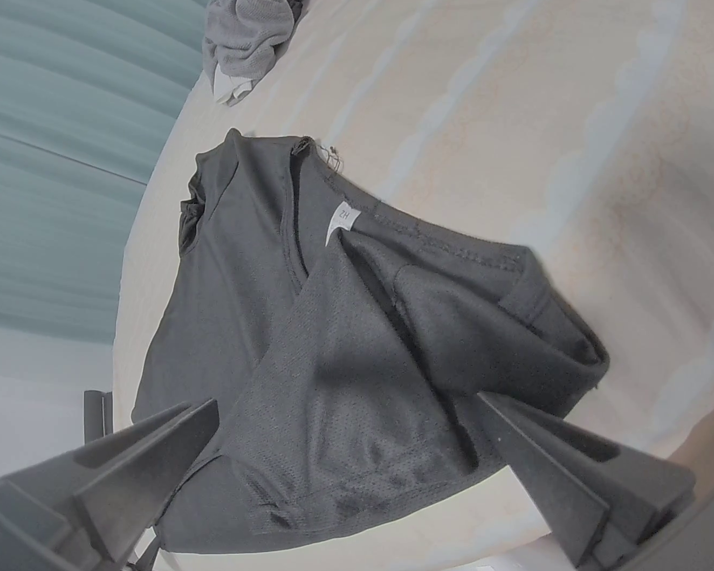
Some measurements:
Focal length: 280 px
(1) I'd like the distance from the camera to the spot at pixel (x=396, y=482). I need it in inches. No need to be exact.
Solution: ~4 in.
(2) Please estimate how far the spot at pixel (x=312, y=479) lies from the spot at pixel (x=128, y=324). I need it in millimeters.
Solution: ~848 mm.
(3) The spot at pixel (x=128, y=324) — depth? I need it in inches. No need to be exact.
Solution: ~27 in.
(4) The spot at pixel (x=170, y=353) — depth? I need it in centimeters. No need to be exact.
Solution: ~32 cm.
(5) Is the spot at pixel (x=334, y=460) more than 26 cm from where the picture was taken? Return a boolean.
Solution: False
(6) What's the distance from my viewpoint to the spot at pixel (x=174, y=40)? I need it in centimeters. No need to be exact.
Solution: ~86 cm.
